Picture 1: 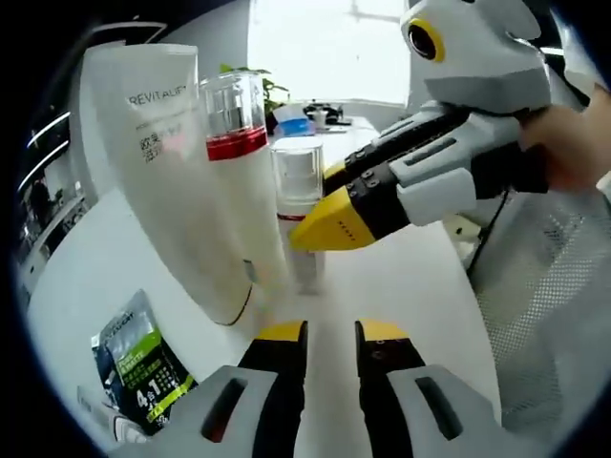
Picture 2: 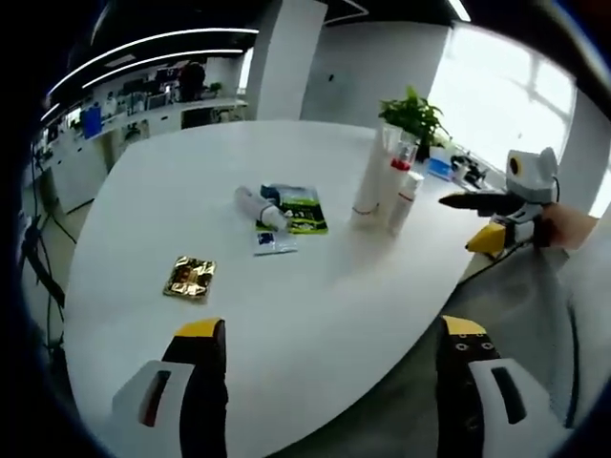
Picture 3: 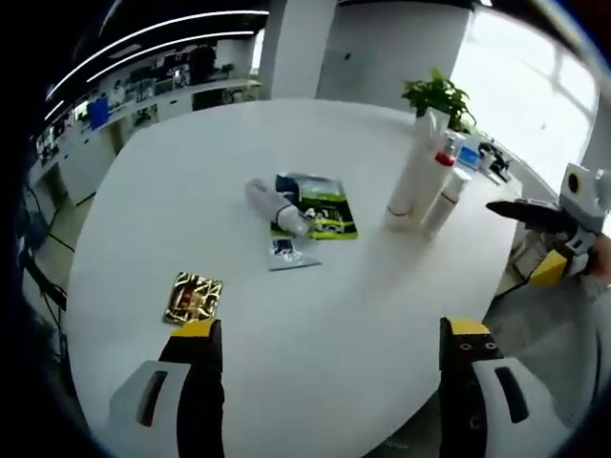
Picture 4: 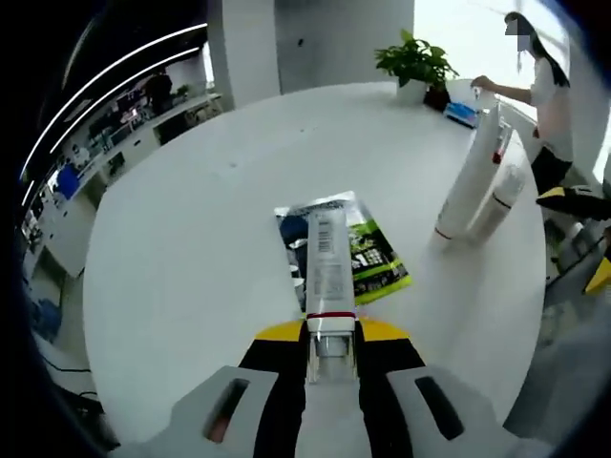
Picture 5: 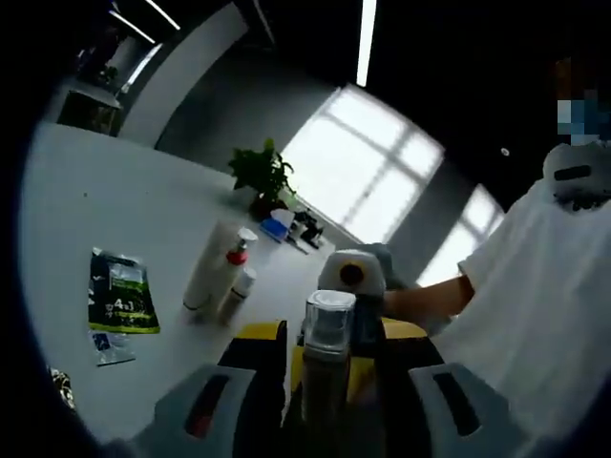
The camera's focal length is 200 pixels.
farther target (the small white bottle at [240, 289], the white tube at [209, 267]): small white bottle
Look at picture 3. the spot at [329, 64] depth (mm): 2333
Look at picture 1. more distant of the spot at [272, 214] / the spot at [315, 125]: spot at [315, 125]
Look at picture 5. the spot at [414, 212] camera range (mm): 2356
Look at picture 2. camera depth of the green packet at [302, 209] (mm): 371
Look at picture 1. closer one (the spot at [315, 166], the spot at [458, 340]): spot at [315, 166]
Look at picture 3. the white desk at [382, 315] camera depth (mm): 204
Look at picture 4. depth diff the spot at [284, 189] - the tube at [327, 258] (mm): 177
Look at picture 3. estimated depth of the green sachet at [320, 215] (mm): 292
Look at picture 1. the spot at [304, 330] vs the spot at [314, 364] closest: spot at [304, 330]
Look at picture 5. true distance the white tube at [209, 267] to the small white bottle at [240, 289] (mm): 69
